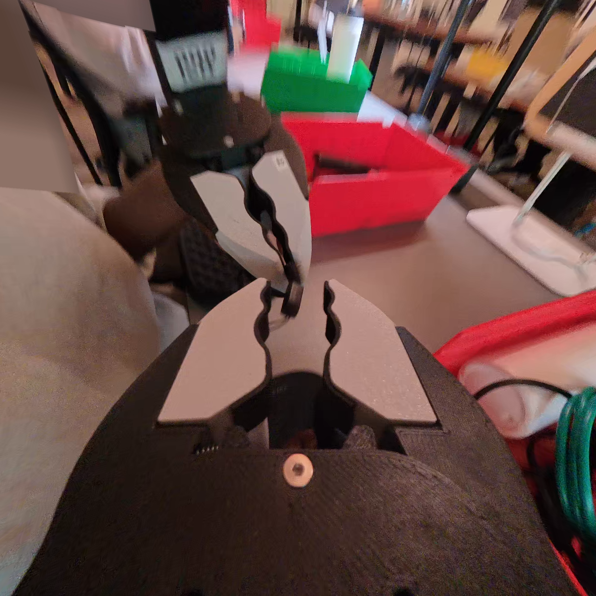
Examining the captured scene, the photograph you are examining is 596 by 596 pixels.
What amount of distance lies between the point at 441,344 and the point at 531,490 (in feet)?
0.490

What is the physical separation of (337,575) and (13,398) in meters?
0.162

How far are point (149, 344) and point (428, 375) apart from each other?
209 mm

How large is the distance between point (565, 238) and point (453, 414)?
700 millimetres

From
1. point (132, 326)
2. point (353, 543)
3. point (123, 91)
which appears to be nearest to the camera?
point (353, 543)

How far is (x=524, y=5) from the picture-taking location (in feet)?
6.492

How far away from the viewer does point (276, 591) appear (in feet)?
0.120

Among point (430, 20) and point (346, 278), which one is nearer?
point (346, 278)

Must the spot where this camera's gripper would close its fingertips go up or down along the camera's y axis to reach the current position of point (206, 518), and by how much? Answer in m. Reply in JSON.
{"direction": "down", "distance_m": 0.047}

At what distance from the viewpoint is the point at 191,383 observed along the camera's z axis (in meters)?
0.072

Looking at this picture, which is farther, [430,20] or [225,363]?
[430,20]

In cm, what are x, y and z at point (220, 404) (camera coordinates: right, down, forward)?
(-2.1, 2.8, 6.6)

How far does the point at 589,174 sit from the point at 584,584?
2.194 meters

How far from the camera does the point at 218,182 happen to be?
0.517 feet

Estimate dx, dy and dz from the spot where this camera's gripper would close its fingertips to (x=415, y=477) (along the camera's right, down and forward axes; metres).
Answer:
(0.023, 0.043, -0.096)

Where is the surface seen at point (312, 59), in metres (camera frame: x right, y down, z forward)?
(0.046, -0.757, 0.793)

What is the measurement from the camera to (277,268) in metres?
0.149

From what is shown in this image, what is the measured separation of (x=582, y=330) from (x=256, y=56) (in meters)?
1.516

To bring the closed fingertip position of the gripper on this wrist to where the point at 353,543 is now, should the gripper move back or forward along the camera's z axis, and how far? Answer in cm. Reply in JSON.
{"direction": "back", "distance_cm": 10.4}

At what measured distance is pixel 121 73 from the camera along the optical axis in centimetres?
68.5

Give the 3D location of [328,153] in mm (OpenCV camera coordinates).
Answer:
(62, -296, 511)

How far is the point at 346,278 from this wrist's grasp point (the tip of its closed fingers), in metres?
0.232

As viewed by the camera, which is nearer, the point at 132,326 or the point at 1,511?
the point at 1,511

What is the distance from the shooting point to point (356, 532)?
4.2 cm

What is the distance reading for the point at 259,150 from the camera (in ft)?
0.553

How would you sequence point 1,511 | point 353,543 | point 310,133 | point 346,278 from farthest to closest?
point 310,133 > point 346,278 > point 1,511 > point 353,543

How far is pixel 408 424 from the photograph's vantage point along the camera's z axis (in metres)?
0.063
